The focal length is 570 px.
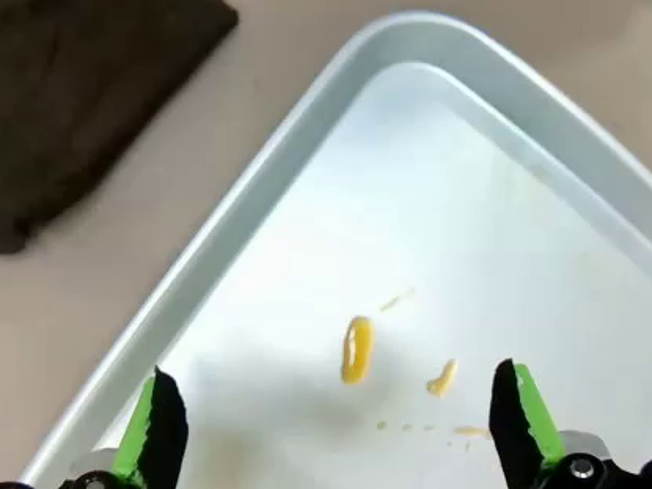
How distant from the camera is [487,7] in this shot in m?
0.29

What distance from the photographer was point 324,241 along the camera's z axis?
0.838 feet

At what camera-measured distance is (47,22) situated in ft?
0.78

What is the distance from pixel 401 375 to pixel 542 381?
0.07 m

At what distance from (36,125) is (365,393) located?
0.621ft

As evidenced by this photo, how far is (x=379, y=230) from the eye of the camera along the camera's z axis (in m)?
0.26

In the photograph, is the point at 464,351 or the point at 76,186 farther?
the point at 464,351

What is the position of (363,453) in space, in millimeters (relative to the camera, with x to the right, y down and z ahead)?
(17, 94, 248)

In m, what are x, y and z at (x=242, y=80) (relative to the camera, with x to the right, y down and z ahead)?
(-0.039, -0.076, 0.260)

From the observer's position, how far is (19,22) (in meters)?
0.23

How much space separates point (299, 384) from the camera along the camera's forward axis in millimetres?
247

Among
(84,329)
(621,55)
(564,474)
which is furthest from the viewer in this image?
(621,55)

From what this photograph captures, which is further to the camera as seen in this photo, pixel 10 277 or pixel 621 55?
pixel 621 55

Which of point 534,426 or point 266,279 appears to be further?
point 266,279

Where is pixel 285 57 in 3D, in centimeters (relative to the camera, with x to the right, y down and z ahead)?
(-1.9, -8.9, 26.5)

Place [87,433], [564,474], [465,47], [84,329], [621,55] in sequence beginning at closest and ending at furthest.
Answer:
[564,474], [87,433], [84,329], [465,47], [621,55]

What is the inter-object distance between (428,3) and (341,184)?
0.11 meters

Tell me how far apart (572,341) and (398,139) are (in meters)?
0.13

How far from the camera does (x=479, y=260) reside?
267 millimetres

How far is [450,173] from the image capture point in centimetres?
26.9

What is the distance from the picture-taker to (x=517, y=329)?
266mm

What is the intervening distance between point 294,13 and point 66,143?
0.13 m

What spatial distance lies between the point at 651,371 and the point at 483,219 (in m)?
0.13
